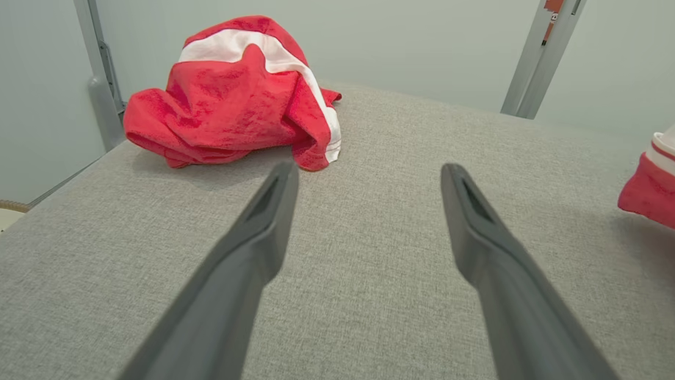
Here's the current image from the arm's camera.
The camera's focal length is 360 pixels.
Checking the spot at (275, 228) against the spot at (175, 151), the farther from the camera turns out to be the spot at (175, 151).
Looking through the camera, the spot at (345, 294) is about 22.5cm away.
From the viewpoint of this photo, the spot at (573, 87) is 68.4cm away.
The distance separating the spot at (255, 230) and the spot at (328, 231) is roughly 17.7cm.
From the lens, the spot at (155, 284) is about 22.5cm away.
